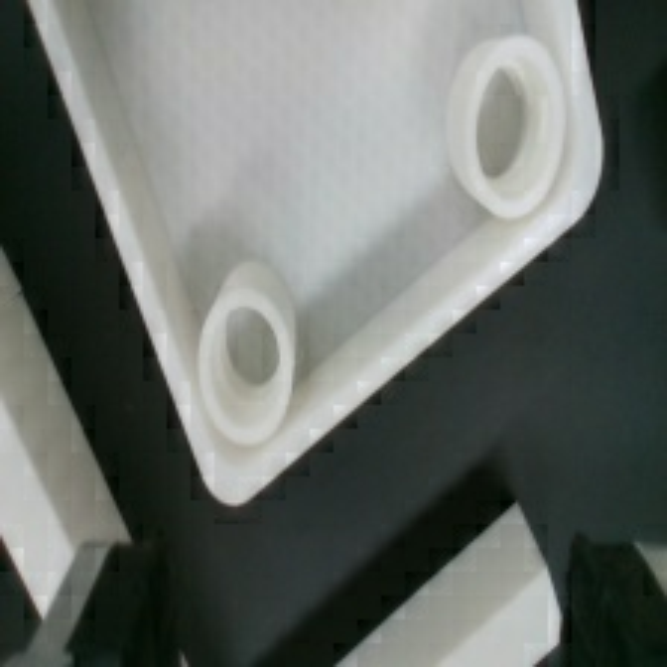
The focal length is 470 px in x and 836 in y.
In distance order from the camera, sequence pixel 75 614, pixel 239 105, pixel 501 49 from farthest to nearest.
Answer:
1. pixel 239 105
2. pixel 501 49
3. pixel 75 614

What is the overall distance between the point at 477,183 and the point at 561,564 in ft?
0.390

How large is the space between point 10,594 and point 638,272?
0.282 metres

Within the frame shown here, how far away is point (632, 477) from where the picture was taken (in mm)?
210

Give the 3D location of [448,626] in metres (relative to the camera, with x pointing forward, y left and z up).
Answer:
(0.192, -0.045, -0.068)

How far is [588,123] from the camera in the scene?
0.157m

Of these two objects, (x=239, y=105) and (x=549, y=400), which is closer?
(x=239, y=105)

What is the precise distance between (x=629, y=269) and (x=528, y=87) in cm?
7.0

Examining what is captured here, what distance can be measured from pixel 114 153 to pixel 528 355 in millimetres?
165

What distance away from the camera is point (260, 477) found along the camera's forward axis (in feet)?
0.570

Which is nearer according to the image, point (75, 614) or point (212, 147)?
point (75, 614)

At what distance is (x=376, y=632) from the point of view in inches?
8.06

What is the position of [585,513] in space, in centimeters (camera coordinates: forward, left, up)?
(21.2, -11.1, -4.7)

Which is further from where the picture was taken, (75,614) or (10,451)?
(10,451)

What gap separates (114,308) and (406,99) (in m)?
0.123

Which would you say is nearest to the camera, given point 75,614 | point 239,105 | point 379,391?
point 75,614

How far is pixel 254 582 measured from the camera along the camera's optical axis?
0.210 meters

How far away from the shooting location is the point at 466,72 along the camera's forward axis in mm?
167

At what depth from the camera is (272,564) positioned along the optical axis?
20.9cm

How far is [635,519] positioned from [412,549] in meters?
0.101

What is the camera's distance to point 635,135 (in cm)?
18.6

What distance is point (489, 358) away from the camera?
0.198m

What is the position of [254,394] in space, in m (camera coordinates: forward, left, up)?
(0.186, 0.033, -0.015)
